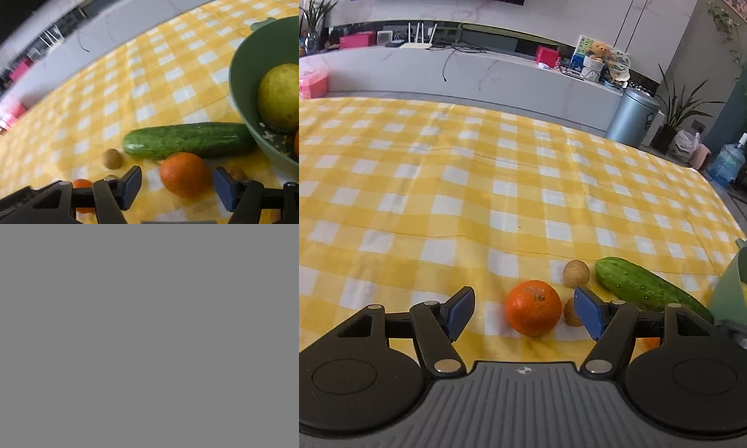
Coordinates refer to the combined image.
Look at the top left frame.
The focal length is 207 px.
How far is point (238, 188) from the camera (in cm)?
9.2
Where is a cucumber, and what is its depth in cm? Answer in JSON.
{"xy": [189, 140], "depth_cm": 19.7}
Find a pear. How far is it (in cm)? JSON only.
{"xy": [287, 97], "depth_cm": 16.0}
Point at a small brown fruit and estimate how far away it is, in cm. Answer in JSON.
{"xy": [112, 158], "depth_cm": 24.7}
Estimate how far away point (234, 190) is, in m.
0.09
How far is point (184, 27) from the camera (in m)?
0.43
